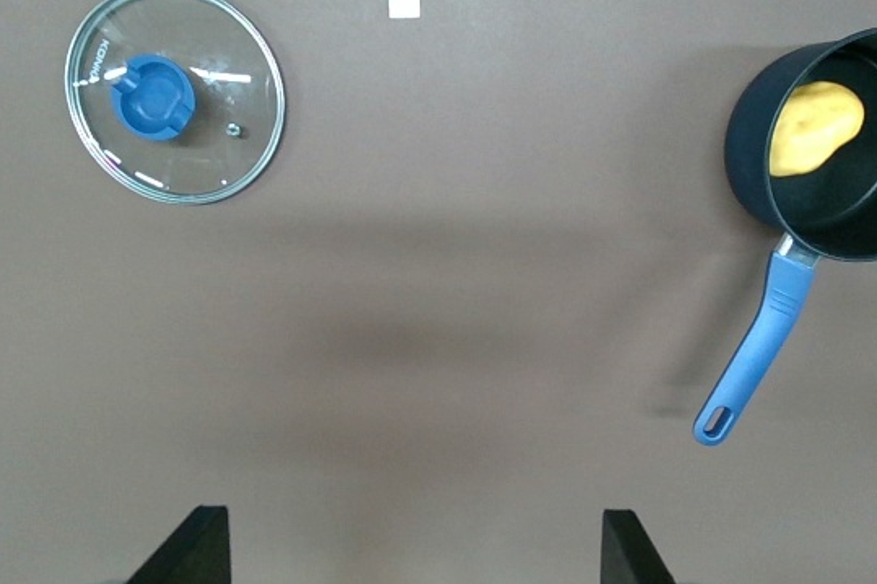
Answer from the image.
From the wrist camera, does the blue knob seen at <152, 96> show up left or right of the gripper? Left
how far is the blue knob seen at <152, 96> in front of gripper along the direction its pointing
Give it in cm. 31.6 centimeters
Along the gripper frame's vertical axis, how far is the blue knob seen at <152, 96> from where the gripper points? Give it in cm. 17.3 centimeters up
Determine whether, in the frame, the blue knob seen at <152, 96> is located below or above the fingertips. Above
